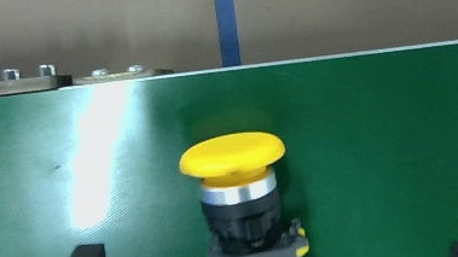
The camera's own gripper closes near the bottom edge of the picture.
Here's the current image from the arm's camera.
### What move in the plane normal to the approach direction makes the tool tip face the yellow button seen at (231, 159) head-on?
Left by 0.016 m, up by 0.012 m.

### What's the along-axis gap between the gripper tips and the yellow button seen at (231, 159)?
0.053 m.

